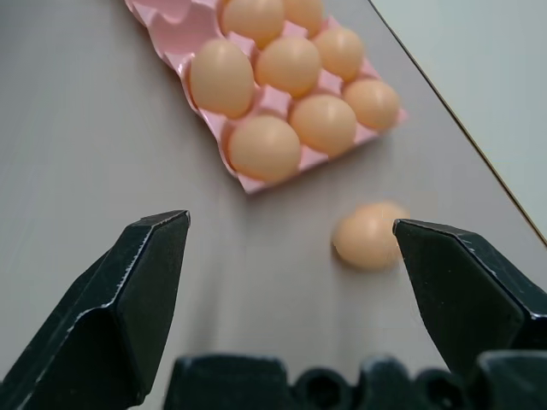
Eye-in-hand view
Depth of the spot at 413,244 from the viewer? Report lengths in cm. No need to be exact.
9 centimeters

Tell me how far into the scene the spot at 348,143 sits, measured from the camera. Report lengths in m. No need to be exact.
0.21 meters

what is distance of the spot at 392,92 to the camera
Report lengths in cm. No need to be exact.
22 centimeters

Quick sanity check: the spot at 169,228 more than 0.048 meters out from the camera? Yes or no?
yes

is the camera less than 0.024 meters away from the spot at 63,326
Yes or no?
no

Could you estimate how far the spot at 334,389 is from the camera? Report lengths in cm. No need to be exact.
6 centimeters

